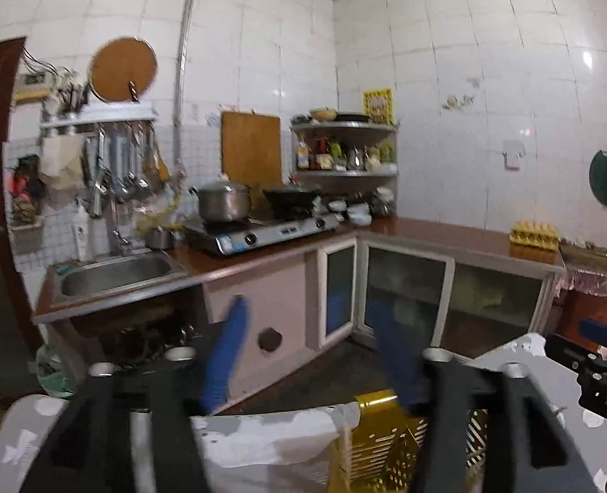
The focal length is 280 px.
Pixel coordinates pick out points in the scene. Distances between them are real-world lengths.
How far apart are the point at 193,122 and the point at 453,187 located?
1.62 meters

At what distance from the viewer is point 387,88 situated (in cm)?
175.0

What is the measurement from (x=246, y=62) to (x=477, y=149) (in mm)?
1549

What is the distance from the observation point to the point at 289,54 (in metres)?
1.65

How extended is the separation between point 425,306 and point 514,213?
0.83 meters

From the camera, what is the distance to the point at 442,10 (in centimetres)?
123.8

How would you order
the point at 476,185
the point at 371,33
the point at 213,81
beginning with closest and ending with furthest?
the point at 213,81
the point at 476,185
the point at 371,33

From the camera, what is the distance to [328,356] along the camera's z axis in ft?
5.09

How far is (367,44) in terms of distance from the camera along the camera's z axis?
1.74m

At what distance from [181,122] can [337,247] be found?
1055 mm

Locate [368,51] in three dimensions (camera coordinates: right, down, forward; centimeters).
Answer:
(50.9, -152.2, 175.2)

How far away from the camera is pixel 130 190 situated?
3.491ft

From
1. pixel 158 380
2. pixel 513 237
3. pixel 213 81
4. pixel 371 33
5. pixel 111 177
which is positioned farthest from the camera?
pixel 371 33

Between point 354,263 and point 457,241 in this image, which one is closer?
point 457,241

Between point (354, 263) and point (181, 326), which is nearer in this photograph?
point (181, 326)

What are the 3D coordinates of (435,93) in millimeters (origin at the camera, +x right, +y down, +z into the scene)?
(887, -1014, 1511)

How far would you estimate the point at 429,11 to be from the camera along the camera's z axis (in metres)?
1.30

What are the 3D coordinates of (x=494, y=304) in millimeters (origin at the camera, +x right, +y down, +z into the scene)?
(907, 287, 1085)

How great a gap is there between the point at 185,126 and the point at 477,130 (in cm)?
172.5

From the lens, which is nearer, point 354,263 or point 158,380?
point 158,380

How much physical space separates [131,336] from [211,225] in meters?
0.65

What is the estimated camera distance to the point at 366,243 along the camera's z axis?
1.50 metres

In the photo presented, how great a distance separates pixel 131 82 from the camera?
98.6 cm
